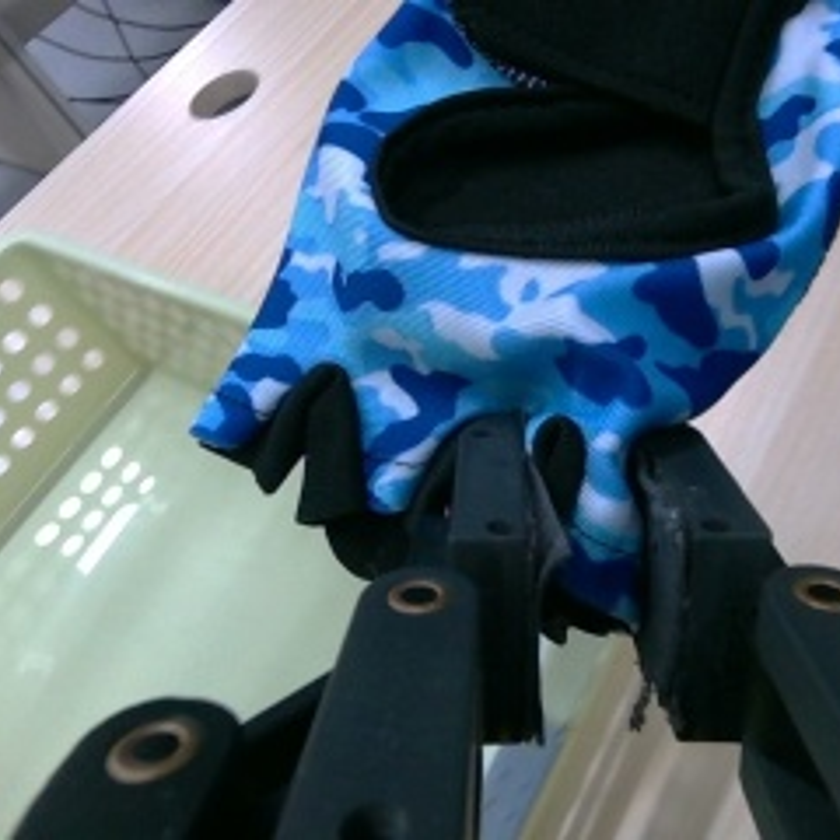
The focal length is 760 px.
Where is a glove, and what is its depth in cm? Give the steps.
Pixel: (579, 183)
Opposite edges: (312, 163), (761, 352)
Size in pixels = √((761 - 312)² + (352 - 163)²) = 487 px
Real size ≈ 6.3 cm
Distance from the camera = focal length × real size / size in pixels = 760 × 6.3 / 487 = 9.8 cm
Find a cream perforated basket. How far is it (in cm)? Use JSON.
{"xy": [43, 568], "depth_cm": 31.3}
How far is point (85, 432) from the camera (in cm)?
34.8
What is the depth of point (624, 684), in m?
0.231
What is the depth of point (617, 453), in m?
0.093
